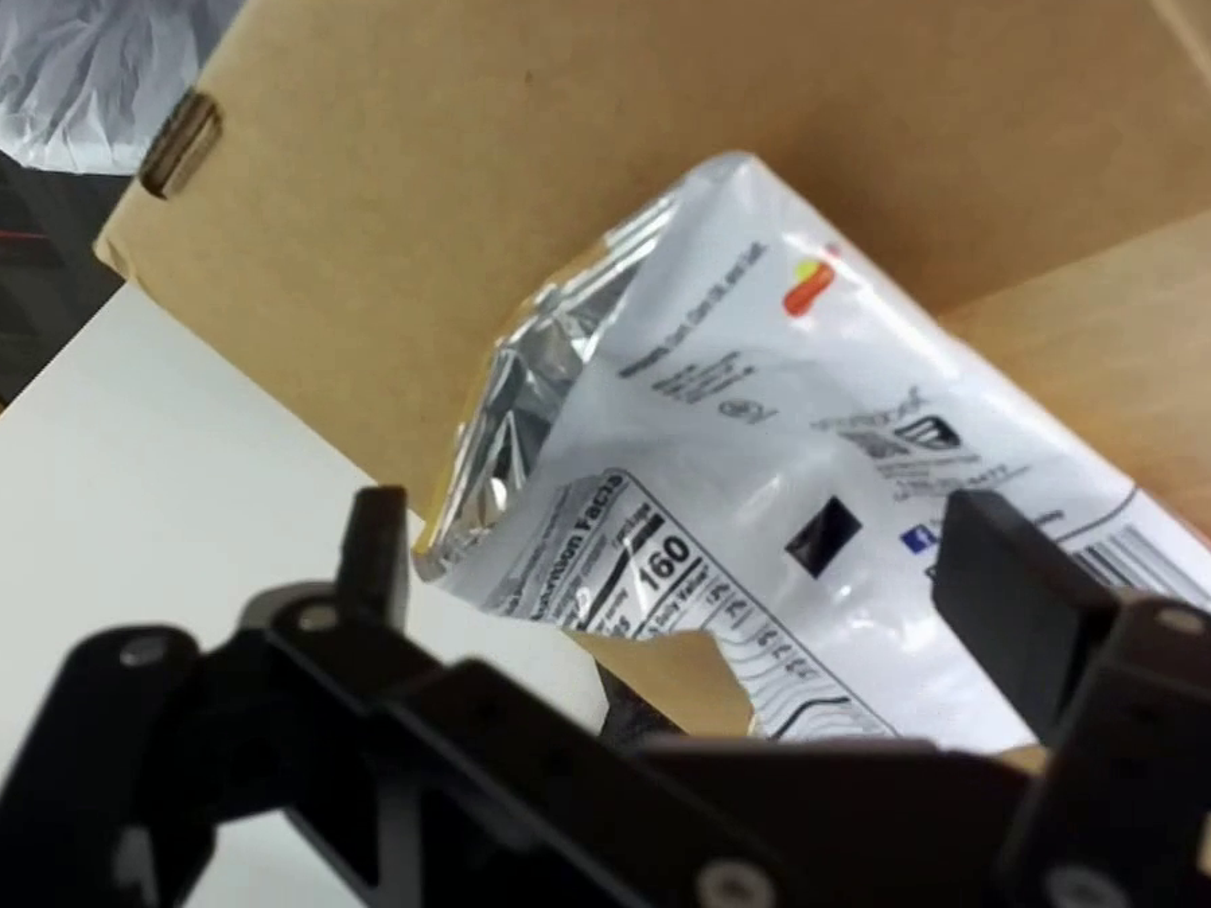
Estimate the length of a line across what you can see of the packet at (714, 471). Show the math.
Physical size ≈ 13.3 cm
Opposite edges: (523, 312), (1029, 733)
Size in pixels = √((1029 − 523)² + (733 − 312)²) = 658 px
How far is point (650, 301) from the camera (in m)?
0.160
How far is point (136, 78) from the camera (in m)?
0.604
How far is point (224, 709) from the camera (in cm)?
10.9
